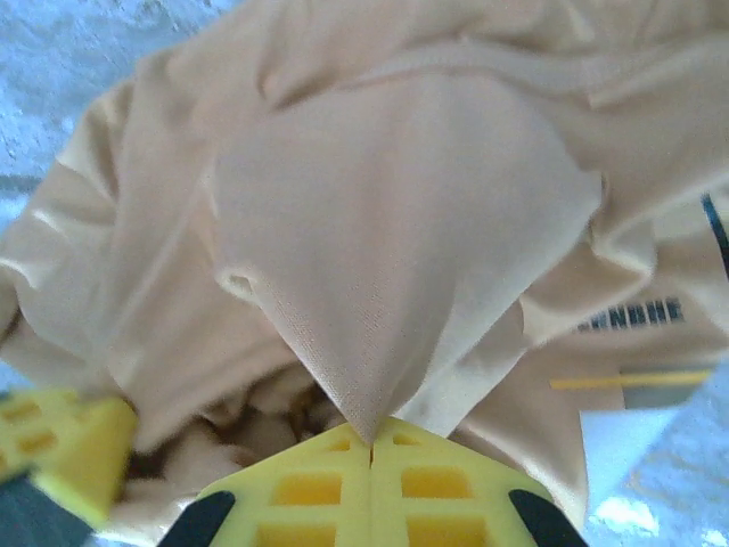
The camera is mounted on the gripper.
Input: What depth does the camera see the dark printed label at <631, 313> at (centimetres)? Roughly is fine.
Output: 17
Input: In this image, is the spot at pixel <387, 367> over 5 cm away from the camera?
Output: Yes.
Input: From the camera's point of view, how much farther is the spot at pixel <226, 27> than the spot at pixel <620, 57> (centimetres)? Roughly is fine.
Output: 6
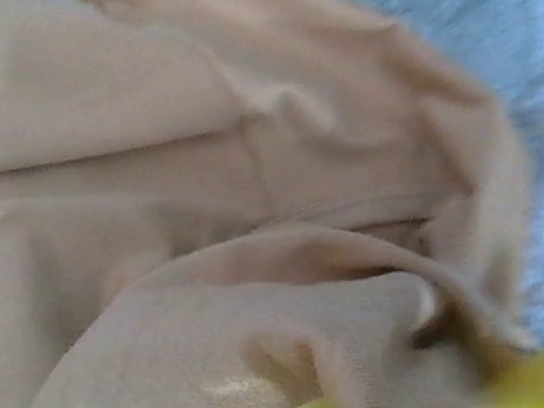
Input: What depth does the camera see the t-shirt at <147, 175> at (centimetres)? Roughly is fine.
Output: 19
Input: In this image, is the spot at pixel <146, 235> over 8 cm away from the camera?
Output: Yes.
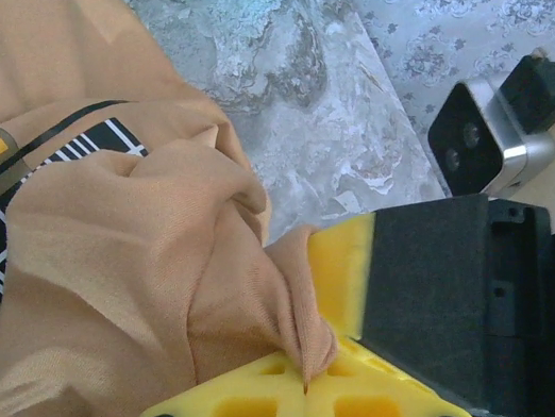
Input: What depth does the camera see the spot at pixel <252, 250> at (centimetres)? Roughly is fine.
Output: 10
Input: In this image, is the t-shirt at <133, 281> over 20 cm away from the camera?
Output: No.
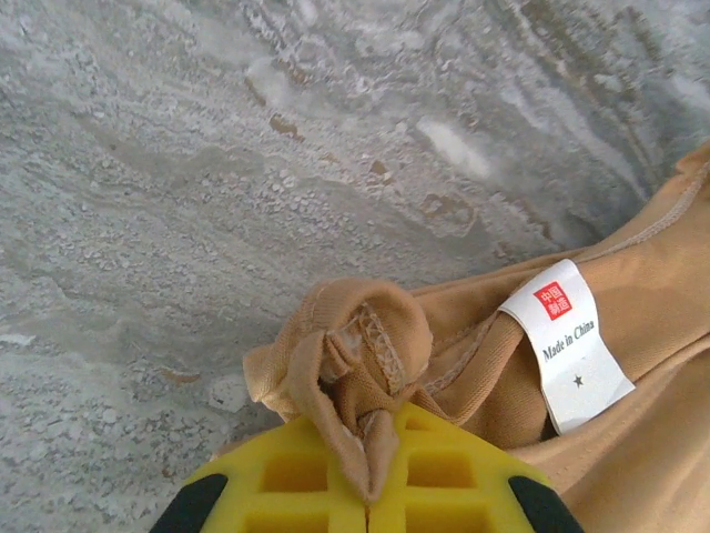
Input: What depth does the camera see the t-shirt at <366, 344> at (centimetres)? Roughly is fine.
Output: 8
Input: In this image, is the spot at pixel <206, 354> over 20 cm away from the camera?
Output: No.
